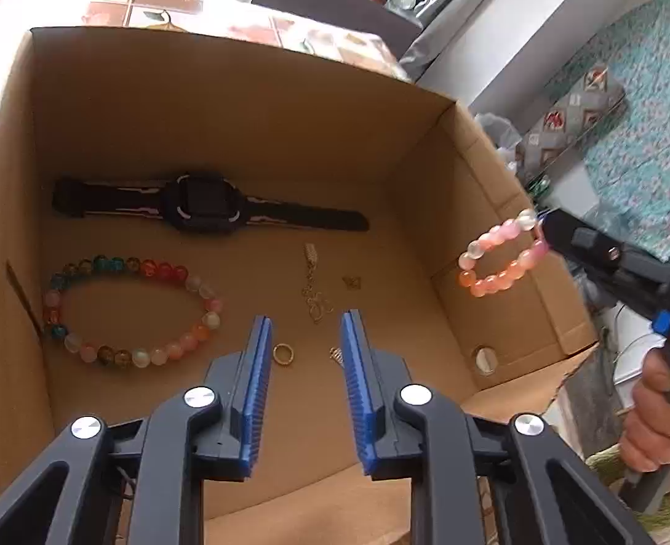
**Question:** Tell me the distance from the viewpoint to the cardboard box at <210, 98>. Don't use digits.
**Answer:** eighteen centimetres

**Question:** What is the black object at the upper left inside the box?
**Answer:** A watch with a black strap

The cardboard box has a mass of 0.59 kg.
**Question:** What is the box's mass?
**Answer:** The box's mass is 0.59 kg.

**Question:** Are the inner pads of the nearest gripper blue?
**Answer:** Yes, they're blue.

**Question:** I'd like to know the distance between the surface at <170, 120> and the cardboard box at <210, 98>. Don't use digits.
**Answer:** three centimetres

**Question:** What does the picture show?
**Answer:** A gripper reaches into an open cardboard box holding a watch and some jewelry, while another gripper at the right holds a beaded bracelet.

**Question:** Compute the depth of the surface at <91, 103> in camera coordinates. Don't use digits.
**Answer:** fifteen centimetres

